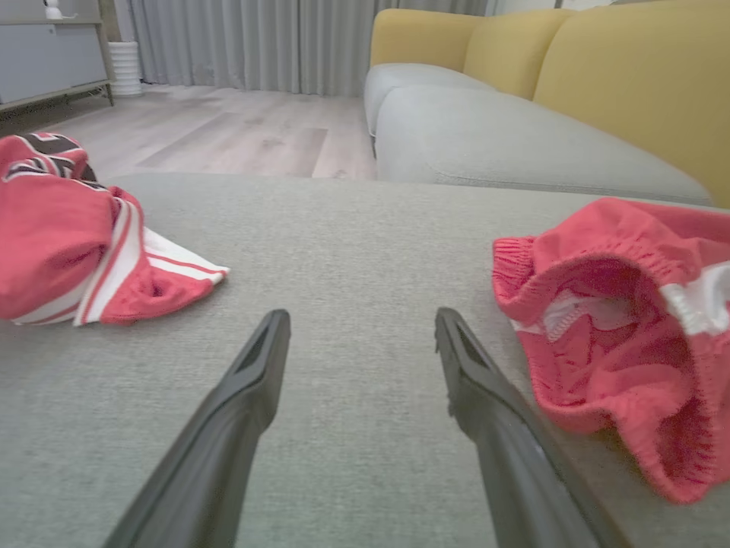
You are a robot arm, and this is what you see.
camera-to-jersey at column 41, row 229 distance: 194 mm
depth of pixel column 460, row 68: 2557 mm
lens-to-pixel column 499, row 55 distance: 1896 mm
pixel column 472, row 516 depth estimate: 137 mm
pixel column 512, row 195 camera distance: 403 mm
